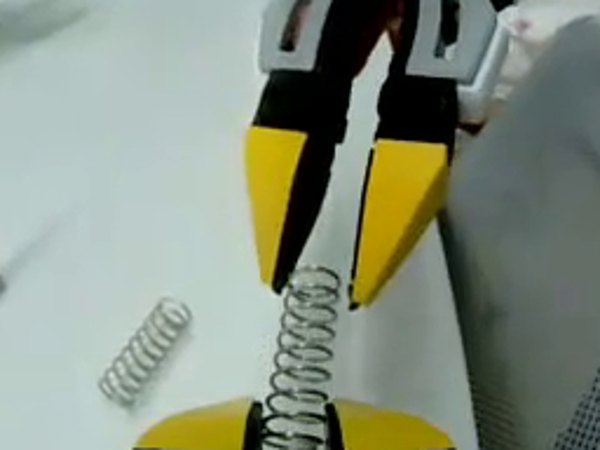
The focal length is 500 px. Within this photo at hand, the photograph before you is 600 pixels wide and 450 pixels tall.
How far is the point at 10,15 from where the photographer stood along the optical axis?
62.5cm

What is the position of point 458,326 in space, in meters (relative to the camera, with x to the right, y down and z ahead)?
(0.080, 0.052, 0.240)

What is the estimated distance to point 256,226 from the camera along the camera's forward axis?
0.152 meters

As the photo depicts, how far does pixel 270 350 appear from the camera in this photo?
21.5cm

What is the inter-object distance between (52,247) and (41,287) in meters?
0.031

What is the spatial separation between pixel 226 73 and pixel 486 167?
0.963ft

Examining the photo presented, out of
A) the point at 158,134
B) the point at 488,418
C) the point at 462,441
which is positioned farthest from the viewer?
the point at 158,134

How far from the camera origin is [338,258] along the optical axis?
0.272 meters

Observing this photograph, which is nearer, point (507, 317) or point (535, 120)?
point (507, 317)

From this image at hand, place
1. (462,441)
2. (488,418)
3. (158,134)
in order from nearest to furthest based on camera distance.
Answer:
1. (462,441)
2. (488,418)
3. (158,134)

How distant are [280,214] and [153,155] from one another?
0.214 metres

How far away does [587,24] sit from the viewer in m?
0.254

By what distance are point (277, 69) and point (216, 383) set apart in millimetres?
126

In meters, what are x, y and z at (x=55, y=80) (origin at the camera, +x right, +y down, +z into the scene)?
(-0.237, -0.137, 0.425)

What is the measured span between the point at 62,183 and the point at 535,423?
30.1 centimetres

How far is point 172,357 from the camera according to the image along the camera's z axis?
0.668ft

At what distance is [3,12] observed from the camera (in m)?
0.635

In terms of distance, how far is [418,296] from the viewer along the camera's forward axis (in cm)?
25.5

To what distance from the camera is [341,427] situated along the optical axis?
0.330 ft

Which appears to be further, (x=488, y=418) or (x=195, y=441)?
(x=488, y=418)

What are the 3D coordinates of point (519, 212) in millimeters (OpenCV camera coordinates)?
(125, -6, 263)

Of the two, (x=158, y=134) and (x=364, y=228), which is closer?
(x=364, y=228)

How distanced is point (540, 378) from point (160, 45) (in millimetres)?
517
